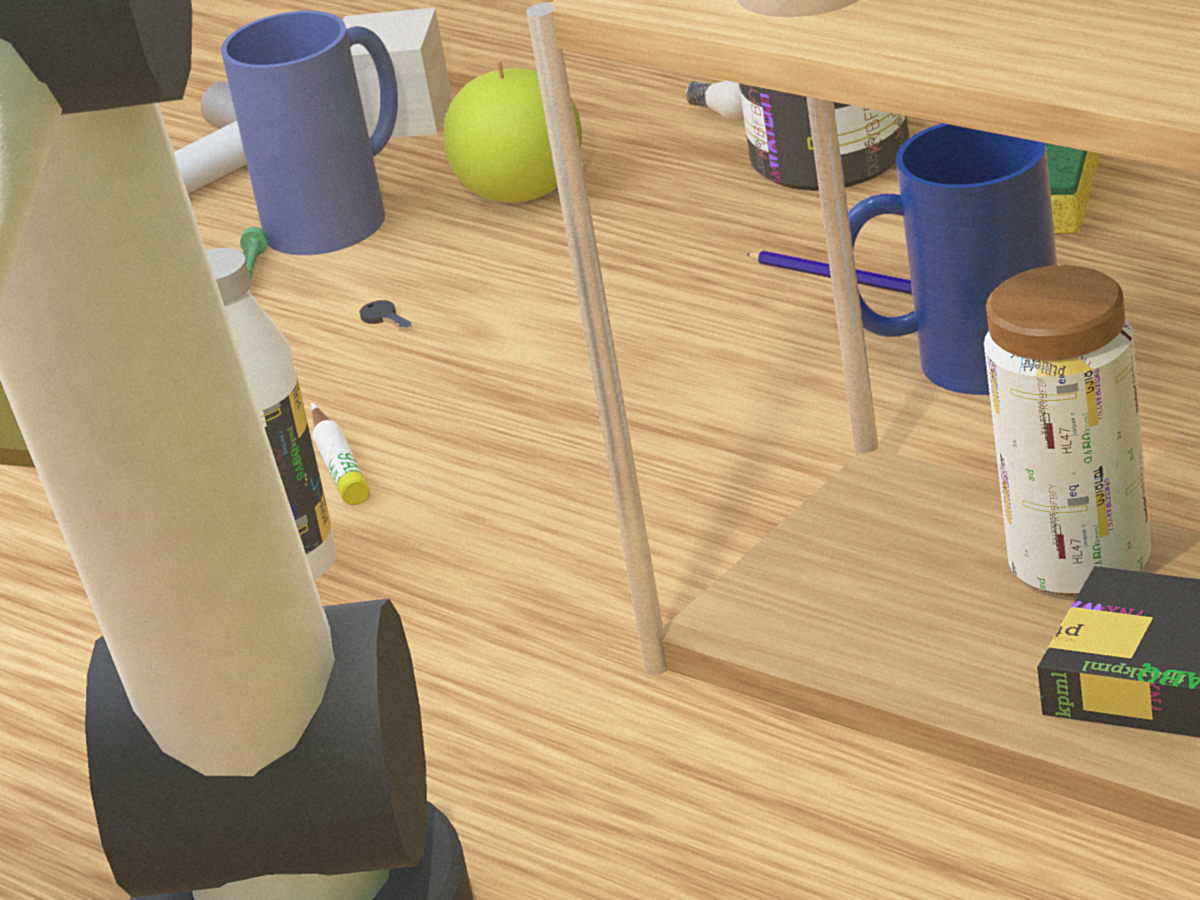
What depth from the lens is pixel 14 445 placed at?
5.891 feet

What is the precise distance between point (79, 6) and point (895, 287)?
820 millimetres

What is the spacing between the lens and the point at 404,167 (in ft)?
6.570

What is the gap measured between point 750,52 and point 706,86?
0.666 metres

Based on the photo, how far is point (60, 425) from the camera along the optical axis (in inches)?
46.53

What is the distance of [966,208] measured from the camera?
5.400ft

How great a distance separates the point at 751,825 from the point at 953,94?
335 millimetres

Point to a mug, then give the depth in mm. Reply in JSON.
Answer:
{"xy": [310, 128], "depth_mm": 1890}

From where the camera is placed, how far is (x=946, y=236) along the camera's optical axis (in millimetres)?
1658

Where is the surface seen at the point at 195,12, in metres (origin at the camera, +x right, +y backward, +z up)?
(-0.256, -2.234, 0.277)

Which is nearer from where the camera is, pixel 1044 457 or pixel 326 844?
pixel 326 844

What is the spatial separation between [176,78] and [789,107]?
824mm

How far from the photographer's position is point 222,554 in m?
1.236

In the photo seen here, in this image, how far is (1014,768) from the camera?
4.720 feet

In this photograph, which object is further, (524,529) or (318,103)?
(318,103)

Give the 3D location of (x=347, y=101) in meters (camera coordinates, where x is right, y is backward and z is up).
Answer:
(-0.136, -1.899, 0.187)

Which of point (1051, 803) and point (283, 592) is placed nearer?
point (283, 592)

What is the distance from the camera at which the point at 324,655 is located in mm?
1318
